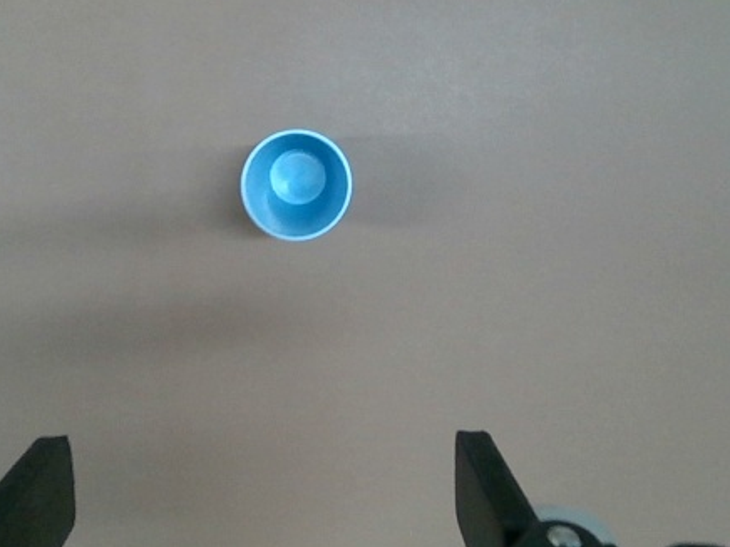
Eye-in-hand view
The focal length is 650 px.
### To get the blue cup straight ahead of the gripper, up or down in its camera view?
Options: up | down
up

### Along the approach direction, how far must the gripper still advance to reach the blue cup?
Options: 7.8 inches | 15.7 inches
15.7 inches

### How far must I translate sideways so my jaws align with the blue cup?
0.2 inches to the right

